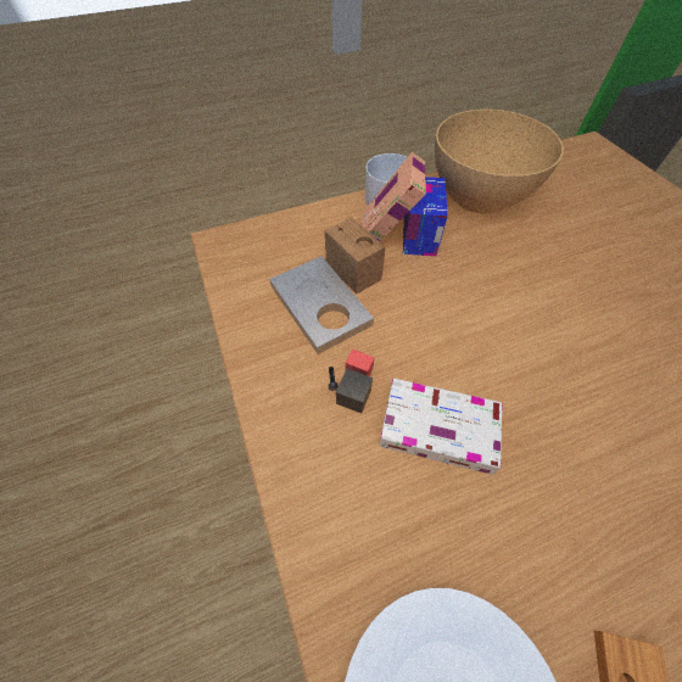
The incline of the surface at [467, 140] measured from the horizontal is 68 degrees.
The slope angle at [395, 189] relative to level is 58 degrees.
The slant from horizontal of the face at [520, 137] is 76 degrees.
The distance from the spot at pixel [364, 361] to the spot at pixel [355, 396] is 4.6 centimetres.
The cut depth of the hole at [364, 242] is 0.7 centimetres.
